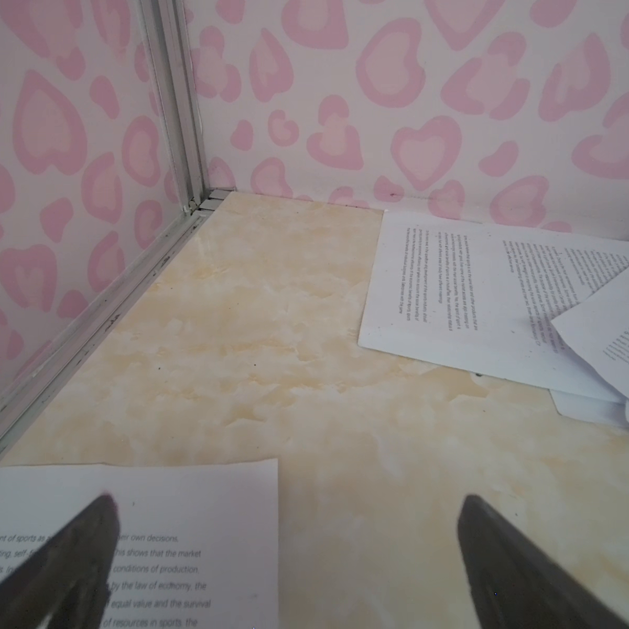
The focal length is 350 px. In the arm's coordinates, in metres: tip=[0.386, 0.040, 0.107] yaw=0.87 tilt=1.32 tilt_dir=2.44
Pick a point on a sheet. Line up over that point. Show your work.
Sheet: pixel (194, 562)
Spot straight below the gripper: (285, 610)
Gap right in the picture ≈ -0.045 m
Gap up in the picture ≈ 0.019 m
Picture right, in the arm's axes = (cos(yaw), sin(yaw)) = (cos(0.87), sin(0.87)) = (0.645, 0.764)
Picture up, in the arm's axes = (-sin(yaw), cos(yaw)) = (-0.764, 0.645)
Move = gap right · picture right + gap up · picture up = -0.045 · (0.645, 0.764) + 0.019 · (-0.764, 0.645) = (-0.044, -0.022) m
New position = tip + move = (0.386, 0.040) + (-0.044, -0.022) = (0.342, 0.018) m
Length of the move = √((-0.044)² + (-0.022)²) = 0.049 m
Lined up before moving (within 0.02 m)? 0.049 ≥ 0.02, so no
